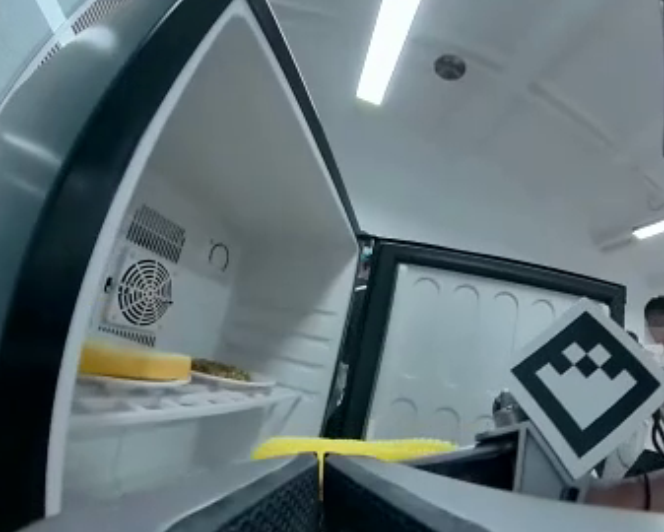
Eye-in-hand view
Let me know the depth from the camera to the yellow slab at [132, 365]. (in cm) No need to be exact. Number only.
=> 17
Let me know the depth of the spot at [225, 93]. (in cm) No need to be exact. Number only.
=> 20
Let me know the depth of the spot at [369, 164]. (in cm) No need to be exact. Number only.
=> 298
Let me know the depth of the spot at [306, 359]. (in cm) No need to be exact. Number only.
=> 42
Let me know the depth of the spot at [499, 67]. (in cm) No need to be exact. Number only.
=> 193
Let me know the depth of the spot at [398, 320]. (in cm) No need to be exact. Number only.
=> 41
